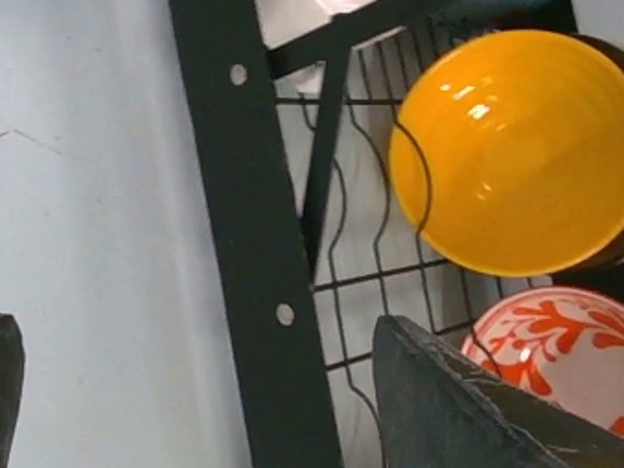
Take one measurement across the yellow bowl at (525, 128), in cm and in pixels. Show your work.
True span ≈ 12.5 cm
Edges: (521, 30), (521, 275)
Span in pixels = 275 - 30 = 245 px
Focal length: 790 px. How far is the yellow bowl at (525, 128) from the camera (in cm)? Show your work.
Depth = focal length · true span / span in pixels = 790 · 12.5 / 245 = 40.3 cm
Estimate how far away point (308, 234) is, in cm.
29.9
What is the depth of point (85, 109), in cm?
33.1
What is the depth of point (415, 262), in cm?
41.8
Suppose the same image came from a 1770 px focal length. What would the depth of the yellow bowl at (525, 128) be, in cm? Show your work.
Depth = focal length · true span / span in pixels = 1770 · 12.5 / 245 = 90.3 cm
